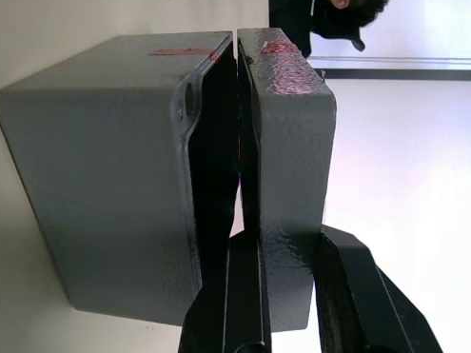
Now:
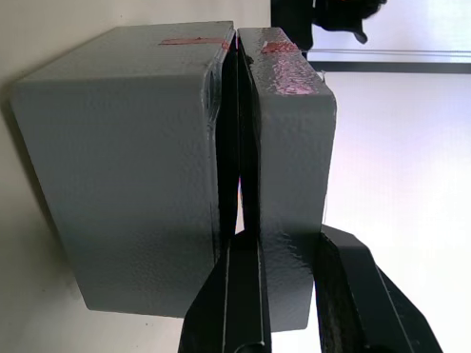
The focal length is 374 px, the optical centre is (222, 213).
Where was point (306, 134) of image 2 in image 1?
moved
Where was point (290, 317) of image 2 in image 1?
on the gripper
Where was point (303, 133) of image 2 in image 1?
moved
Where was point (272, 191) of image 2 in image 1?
moved
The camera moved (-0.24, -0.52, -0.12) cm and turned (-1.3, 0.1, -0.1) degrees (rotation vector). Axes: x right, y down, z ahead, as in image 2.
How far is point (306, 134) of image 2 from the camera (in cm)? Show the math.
In image 1: it moved, so can't triangulate
Depth by eye ~ 7.3 cm
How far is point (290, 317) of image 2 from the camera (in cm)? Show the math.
In image 1: it moves with the camera, so can't triangulate
Depth by eye ~ 10.1 cm
